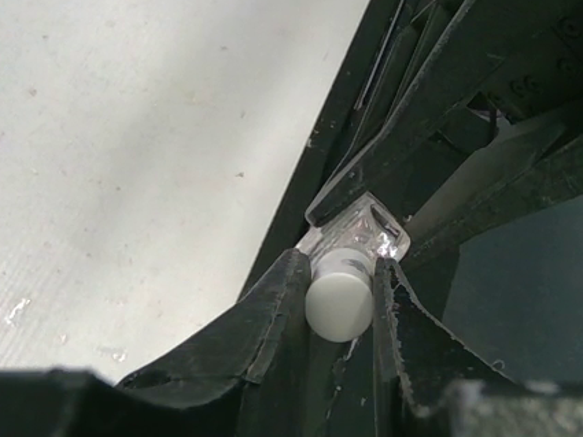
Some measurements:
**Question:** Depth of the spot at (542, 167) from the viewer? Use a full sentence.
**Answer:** The spot at (542, 167) appears at a camera distance of 14.9 centimeters.

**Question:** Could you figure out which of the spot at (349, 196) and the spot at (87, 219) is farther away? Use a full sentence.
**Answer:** Seen from the camera, of the spot at (349, 196) and the spot at (87, 219) the further one is the spot at (87, 219).

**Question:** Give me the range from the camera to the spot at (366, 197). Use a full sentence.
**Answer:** The range from the camera to the spot at (366, 197) is 17.2 centimeters.

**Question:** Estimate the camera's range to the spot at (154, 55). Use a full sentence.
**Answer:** The distance between the lens and the spot at (154, 55) is 47.0 centimeters.

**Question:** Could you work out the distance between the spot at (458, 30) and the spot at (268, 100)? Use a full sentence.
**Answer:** distance from the spot at (458, 30) to the spot at (268, 100) is roughly 36.0 centimeters

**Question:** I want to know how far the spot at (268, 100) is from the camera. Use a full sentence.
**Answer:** The camera depth at the spot at (268, 100) is 49.4 centimeters.

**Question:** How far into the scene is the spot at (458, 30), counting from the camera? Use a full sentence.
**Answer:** From the look of it, the spot at (458, 30) is 14.2 centimeters from the camera.

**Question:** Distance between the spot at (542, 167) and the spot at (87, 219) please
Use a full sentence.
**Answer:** The straight-line distance between the spot at (542, 167) and the spot at (87, 219) is 35.0 centimeters.

